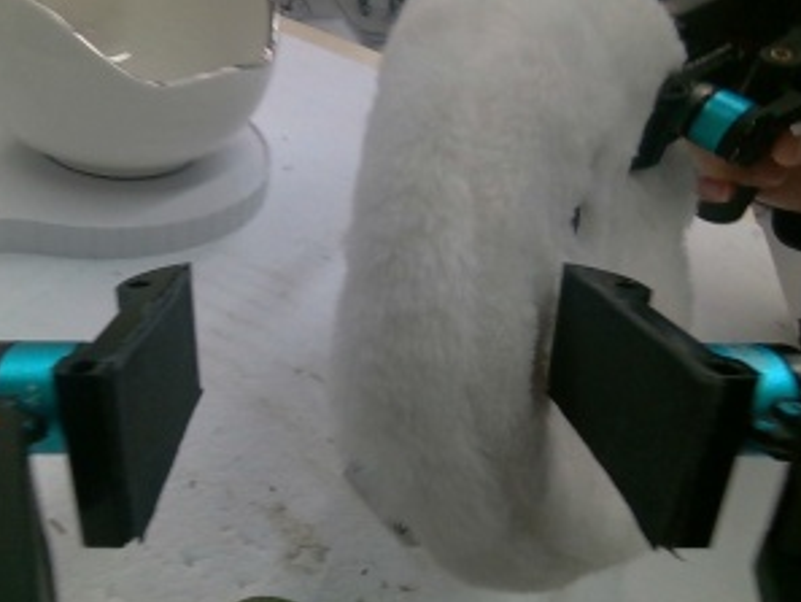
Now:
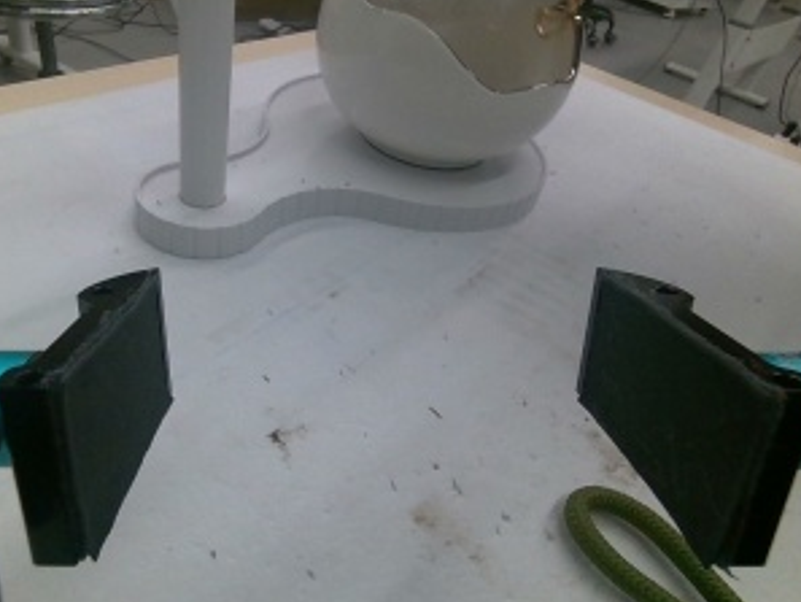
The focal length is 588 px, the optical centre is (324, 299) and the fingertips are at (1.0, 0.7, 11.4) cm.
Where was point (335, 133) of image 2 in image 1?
out of view
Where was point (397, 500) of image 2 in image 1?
out of view
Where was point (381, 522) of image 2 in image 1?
out of view
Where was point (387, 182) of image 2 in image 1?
[54, 203]
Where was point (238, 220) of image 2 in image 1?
out of view
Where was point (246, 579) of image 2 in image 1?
out of view
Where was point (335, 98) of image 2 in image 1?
out of view
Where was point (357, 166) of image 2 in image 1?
[14, 186]
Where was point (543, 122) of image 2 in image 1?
[249, 110]
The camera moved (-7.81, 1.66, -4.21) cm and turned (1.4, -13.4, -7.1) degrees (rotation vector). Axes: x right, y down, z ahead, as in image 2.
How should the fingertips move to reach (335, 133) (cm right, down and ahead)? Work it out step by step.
In image 1: out of view, so can't triangulate
Depth ≈ 32.8 cm
Right of the camera = (x − centre x) × depth ÷ focal length = (335 − 324) × 32.8 ÷ 588 = 0.6 cm
Down from the camera = (y − centre y) × depth ÷ focal length = (133 − 299) × 32.8 ÷ 588 = -9.3 cm
From the fingertips = (right, down, depth) − fingertips = (0.6, -9.3, 32.8) − (1.0, 0.7, 11.4) = (-0.4, -10.0, 21.4) cm
Between the fingers? no
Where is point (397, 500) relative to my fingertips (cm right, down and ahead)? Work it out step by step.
In image 1: out of view, so can't triangulate
Depth ≈ 17.7 cm
Right of the camera = (x − centre x) × depth ÷ focal length = (397 − 324) × 17.7 ÷ 588 = 2.2 cm
Down from the camera = (y − centre y) × depth ÷ focal length = (500 − 299) × 17.7 ÷ 588 = 6.1 cm
From the fingertips = (right, down, depth) − fingertips = (2.2, 6.1, 17.7) − (1.0, 0.7, 11.4) = (1.2, 5.4, 6.3) cm
Between the fingers? no
